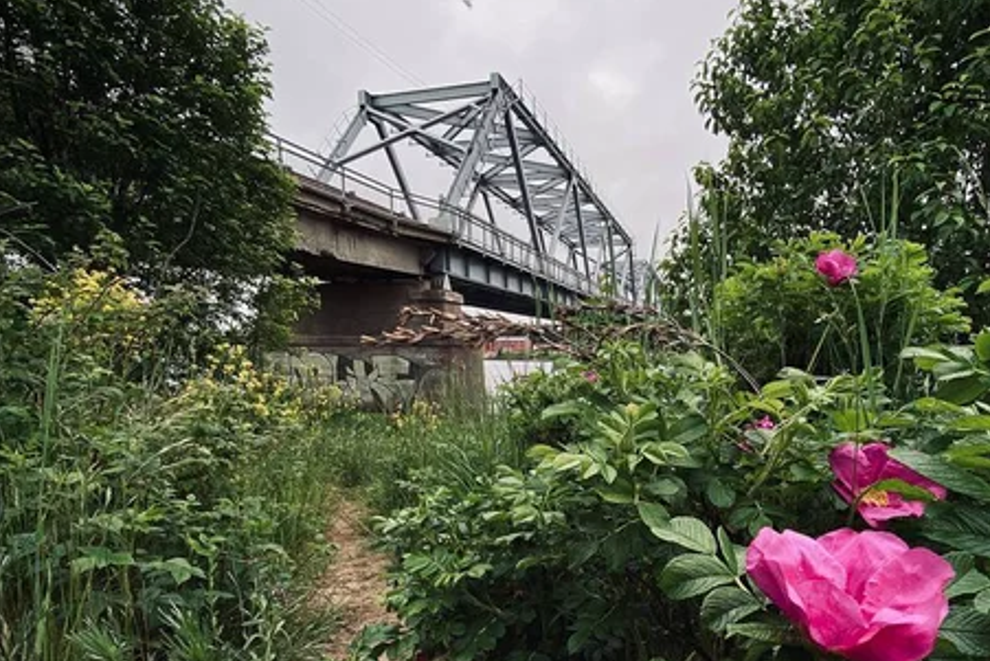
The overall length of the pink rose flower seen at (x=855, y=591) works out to 8 cm.
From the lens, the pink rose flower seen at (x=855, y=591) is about 26 cm away.
